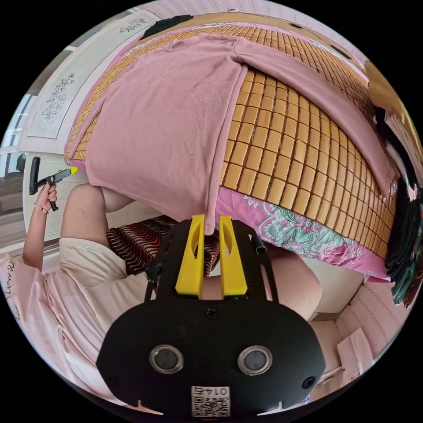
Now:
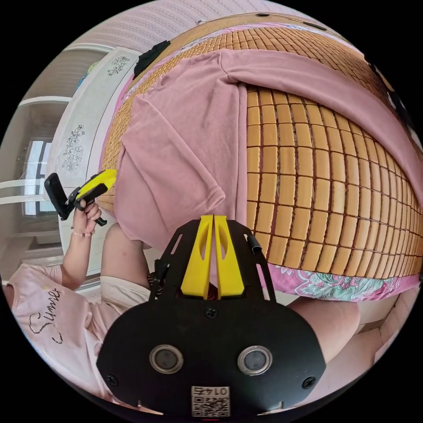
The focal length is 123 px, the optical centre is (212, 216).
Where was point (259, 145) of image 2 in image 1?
[244, 104]
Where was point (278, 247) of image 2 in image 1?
[248, 178]
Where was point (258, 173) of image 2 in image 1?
[239, 122]
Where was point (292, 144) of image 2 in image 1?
[271, 110]
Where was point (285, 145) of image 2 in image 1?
[265, 109]
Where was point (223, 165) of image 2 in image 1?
[212, 111]
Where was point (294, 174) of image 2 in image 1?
[267, 128]
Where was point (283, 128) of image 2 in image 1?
[268, 99]
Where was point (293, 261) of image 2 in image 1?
[260, 193]
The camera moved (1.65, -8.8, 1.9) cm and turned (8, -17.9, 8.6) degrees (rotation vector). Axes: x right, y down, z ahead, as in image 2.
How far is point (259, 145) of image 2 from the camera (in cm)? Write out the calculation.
Same point in image 1: (244, 104)
Lens distortion: too large to triangulate
Depth by eye ≈ 15.2 cm
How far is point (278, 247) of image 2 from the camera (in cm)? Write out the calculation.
Same point in image 1: (248, 178)
Lens distortion: too large to triangulate
Depth by eye ≈ 14.7 cm
